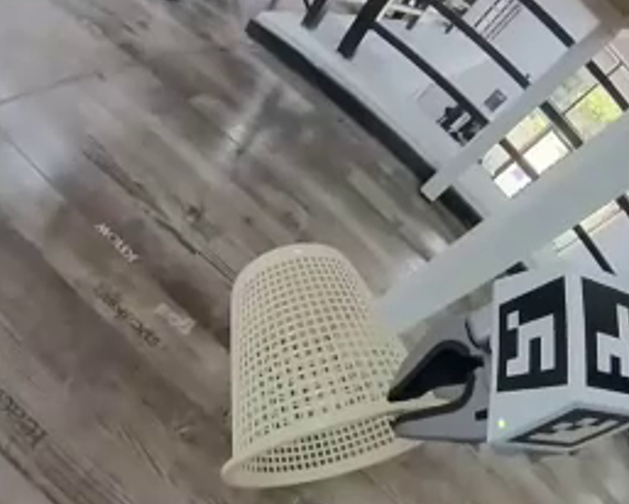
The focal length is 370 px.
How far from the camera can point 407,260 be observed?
0.923 m

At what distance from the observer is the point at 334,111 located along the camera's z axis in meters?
1.181

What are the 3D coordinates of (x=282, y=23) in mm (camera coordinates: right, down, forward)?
(-99, -783, 1198)

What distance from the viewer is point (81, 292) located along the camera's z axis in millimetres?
467

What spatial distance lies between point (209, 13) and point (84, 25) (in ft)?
1.596

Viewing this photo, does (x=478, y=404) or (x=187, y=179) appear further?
(x=187, y=179)

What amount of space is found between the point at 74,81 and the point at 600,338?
943 millimetres

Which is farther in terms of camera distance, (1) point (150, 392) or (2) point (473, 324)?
(1) point (150, 392)

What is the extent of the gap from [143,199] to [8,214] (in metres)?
0.222

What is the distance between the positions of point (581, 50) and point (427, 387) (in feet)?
3.295

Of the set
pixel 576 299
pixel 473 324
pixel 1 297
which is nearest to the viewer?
pixel 576 299

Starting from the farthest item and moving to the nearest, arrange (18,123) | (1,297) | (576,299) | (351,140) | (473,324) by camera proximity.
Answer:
(351,140)
(18,123)
(1,297)
(473,324)
(576,299)

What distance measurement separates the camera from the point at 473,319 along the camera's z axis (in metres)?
0.217

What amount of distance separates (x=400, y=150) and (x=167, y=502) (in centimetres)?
113.1

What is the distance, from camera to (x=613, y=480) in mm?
902

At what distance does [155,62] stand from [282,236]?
0.583m

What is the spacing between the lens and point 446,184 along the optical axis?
1130 millimetres

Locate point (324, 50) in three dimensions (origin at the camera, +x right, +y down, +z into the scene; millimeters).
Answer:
(36, -678, 1203)

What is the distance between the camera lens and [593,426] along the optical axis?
0.145 metres

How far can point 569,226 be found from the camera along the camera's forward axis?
0.352m

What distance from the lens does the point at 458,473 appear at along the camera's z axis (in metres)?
0.615

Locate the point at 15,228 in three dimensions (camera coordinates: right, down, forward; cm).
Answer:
(-44.2, -5.4, 46.4)

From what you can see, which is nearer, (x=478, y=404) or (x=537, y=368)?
(x=537, y=368)
